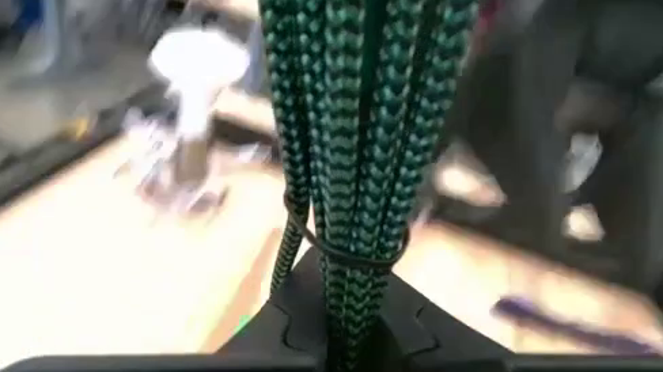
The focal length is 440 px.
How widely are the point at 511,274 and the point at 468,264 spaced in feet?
0.18

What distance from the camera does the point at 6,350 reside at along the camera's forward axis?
0.30 meters

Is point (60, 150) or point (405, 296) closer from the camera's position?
point (405, 296)

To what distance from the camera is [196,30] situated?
452 millimetres

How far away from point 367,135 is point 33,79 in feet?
9.33

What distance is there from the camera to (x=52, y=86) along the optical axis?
2.29 m

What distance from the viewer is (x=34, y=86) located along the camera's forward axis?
223.8 centimetres

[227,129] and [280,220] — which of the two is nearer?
[280,220]

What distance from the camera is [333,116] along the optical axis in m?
0.06

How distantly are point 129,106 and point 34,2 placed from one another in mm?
2923

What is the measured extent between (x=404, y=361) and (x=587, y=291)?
0.60 meters

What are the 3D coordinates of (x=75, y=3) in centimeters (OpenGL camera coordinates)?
(-184.0, 131.4, -301.9)

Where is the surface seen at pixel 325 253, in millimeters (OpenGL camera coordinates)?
(-1, -11, -69)

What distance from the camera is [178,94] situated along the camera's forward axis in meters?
0.44

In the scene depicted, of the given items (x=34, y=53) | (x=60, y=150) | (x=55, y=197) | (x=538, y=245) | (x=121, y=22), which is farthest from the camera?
(x=121, y=22)

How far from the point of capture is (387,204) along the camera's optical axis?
67 mm

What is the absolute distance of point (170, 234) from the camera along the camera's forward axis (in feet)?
1.45

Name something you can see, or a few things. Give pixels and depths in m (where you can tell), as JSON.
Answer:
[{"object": "bundled green braided cable", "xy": [368, 109]}, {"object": "white lamp", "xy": [196, 75], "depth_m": 0.418}]
